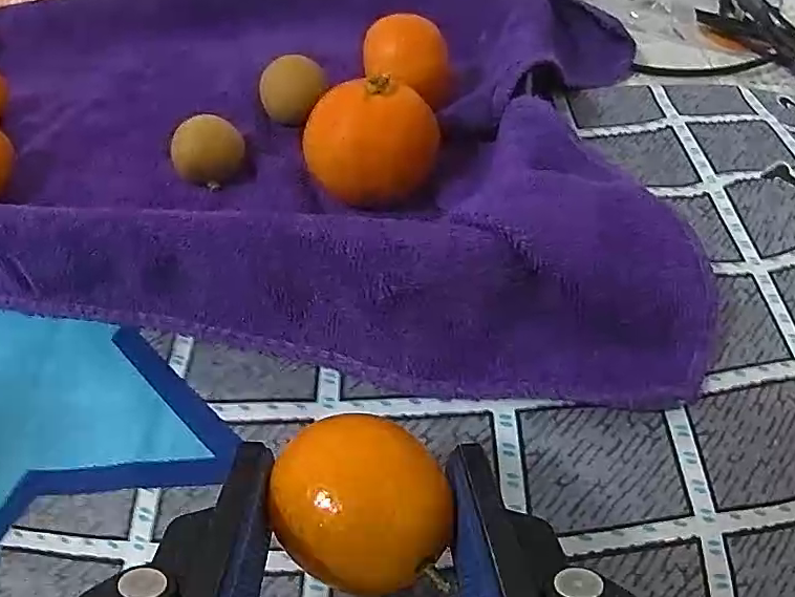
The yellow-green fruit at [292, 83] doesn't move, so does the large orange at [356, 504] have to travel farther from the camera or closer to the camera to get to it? Farther.
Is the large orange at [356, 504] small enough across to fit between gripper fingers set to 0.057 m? Yes.
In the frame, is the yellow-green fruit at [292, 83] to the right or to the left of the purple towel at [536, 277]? Left.
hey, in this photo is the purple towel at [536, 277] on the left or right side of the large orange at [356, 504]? Right.
